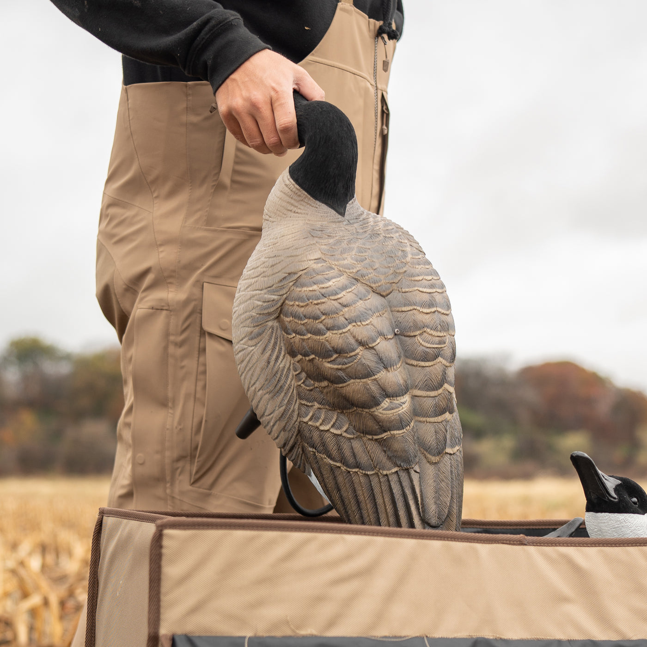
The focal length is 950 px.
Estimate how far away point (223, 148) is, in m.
1.351
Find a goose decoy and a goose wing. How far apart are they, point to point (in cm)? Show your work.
Goose decoy: at (349, 341), depth ≈ 109.7 cm
Goose wing: at (352, 398), depth ≈ 110.1 cm
Gap across the image ≈ 6.6 cm
Depth gap = 110.1 - 109.7 = 0.4 cm
Total distance = √(gap across the image² + depth gap²) = √(6.6² + 0.4²) = 6.6 cm
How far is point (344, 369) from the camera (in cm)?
109.7
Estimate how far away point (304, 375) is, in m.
1.122
